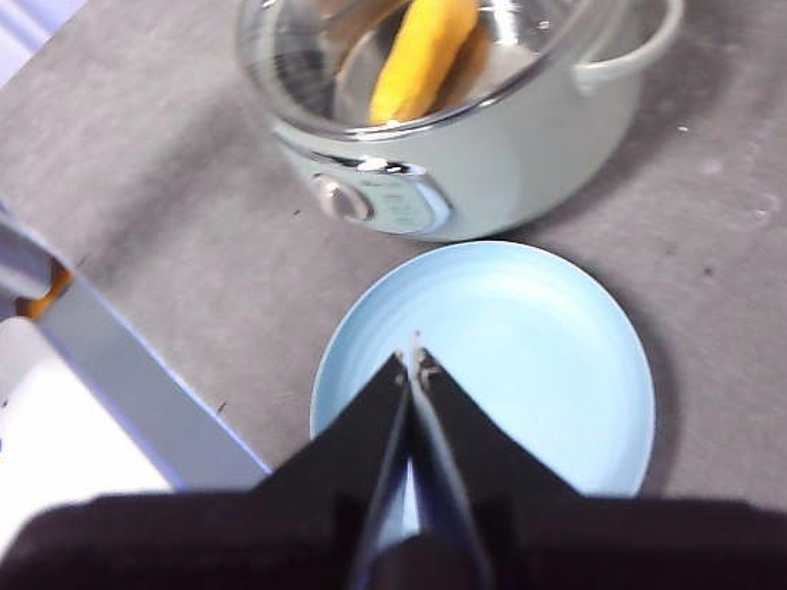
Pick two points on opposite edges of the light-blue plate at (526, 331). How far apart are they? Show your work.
True size: about 19.4 cm
Opposite edges: (341, 322), (651, 390)
Apparent size = sqrt((651 - 341)^2 + (390 - 322)^2) = 317 px
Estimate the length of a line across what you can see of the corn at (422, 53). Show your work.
True size: about 4.1 cm
Opposite edges: (395, 39), (448, 67)
Apparent size = sqrt((448 - 395)^2 + (67 - 39)^2) = 60 px
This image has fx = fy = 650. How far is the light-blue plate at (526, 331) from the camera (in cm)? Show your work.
Distance = focal length * true size / apparent size = 650 * 19.4 / 317 = 39.8 cm
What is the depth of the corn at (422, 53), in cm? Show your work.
Distance = focal length * true size / apparent size = 650 * 4.1 / 60 = 44.4 cm
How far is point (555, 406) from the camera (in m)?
0.373
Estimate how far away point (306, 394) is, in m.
0.441
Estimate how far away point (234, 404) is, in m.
0.457
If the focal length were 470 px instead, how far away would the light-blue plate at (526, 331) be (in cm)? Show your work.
Distance = focal length * true size / apparent size = 470 * 19.4 / 317 = 28.8 cm
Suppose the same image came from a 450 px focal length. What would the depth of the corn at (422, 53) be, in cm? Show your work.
Distance = focal length * true size / apparent size = 450 * 4.1 / 60 = 30.7 cm
